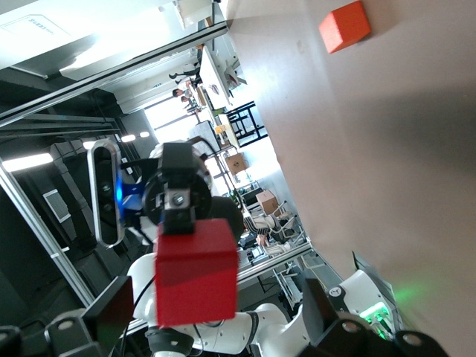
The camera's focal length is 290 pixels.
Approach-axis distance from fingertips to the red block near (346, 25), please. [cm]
29.1 cm
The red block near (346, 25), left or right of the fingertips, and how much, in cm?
Right: 17.2 cm
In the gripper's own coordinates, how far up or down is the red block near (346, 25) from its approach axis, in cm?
Up: 25.7 cm
